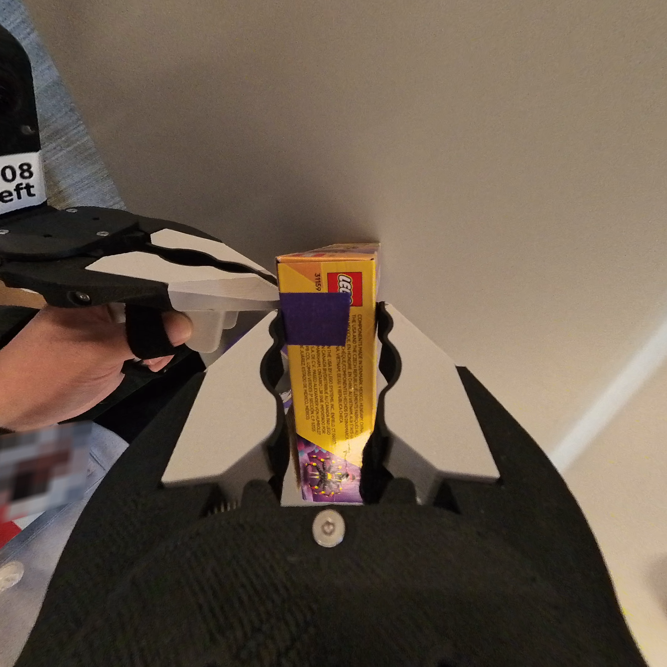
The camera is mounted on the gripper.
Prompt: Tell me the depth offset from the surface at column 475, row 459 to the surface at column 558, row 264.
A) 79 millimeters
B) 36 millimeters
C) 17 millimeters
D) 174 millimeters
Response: D) 174 millimeters

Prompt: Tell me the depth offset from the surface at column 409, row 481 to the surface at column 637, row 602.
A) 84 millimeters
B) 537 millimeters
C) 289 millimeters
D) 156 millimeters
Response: C) 289 millimeters

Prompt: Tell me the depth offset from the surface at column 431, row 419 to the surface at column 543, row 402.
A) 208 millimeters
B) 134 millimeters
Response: A) 208 millimeters

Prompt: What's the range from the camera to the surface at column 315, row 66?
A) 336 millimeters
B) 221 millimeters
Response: B) 221 millimeters

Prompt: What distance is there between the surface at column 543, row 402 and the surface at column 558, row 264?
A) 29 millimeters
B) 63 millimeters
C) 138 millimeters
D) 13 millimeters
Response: C) 138 millimeters

